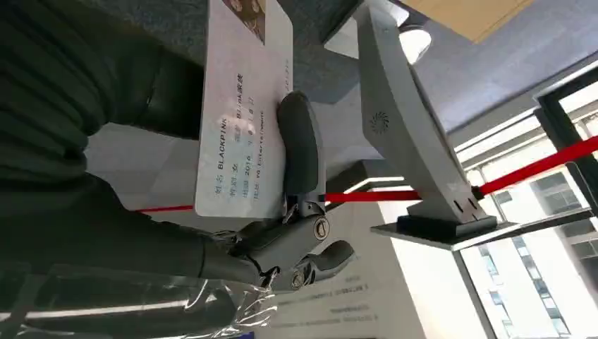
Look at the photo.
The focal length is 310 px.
Prompt: how far the point at (477,221) from the point at (537,87)
A: 2.54 metres
B: 4.91 metres
C: 1.31 metres
Response: A

Prompt: how far the point at (565,111) from the point at (560,111)
A: 0.08 metres
B: 0.05 metres
Response: A

Prompt: how far the point at (395,185) from the point at (352,185)
A: 0.24 metres
B: 0.49 metres
Response: B

Prompt: How far is the point at (489,231) from me, looking through this camera?
A: 0.39 metres
B: 0.64 metres
C: 1.04 metres
Response: C

Prompt: Work out how far the point at (477,221) is from the camera's viewpoint.
A: 1.91 metres
B: 1.04 metres
C: 0.56 metres
Response: B

